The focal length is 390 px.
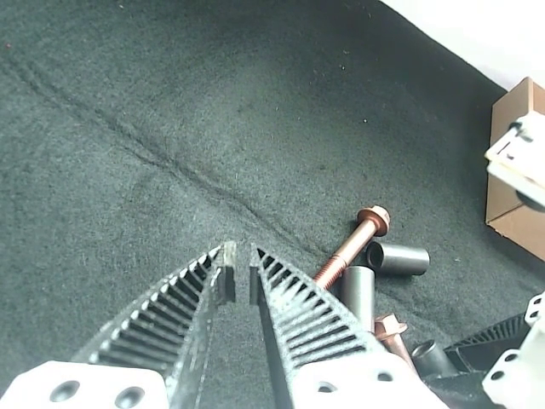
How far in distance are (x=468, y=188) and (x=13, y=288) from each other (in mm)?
282

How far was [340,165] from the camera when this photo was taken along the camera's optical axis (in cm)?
24.1

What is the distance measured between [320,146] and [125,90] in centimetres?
11.7

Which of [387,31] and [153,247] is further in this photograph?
[387,31]

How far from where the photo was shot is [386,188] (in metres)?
0.248

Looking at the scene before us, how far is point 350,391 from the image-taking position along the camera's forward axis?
2.83 inches

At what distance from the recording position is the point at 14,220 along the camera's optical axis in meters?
0.157

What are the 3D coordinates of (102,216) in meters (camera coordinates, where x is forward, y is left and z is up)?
(0.170, 0.071, -0.007)

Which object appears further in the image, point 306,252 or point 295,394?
point 306,252

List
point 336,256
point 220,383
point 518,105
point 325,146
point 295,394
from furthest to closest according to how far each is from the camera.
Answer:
point 518,105
point 325,146
point 336,256
point 220,383
point 295,394

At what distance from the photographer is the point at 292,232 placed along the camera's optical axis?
0.671 feet

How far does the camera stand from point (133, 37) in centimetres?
22.2

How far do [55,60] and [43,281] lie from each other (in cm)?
11.4

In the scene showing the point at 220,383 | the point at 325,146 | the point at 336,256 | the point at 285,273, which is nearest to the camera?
the point at 285,273

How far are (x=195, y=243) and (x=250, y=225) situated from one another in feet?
0.101

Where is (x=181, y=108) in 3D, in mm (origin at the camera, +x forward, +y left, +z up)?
(213, 46, 51)

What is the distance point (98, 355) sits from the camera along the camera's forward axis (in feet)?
0.265

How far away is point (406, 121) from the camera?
0.288 metres

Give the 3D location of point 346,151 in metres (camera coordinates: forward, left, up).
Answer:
(0.249, -0.052, 0.032)

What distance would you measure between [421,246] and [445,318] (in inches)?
1.68

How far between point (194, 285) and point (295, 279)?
2.9cm

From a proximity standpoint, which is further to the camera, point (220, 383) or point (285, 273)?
point (220, 383)

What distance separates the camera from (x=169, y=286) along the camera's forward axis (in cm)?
10.4
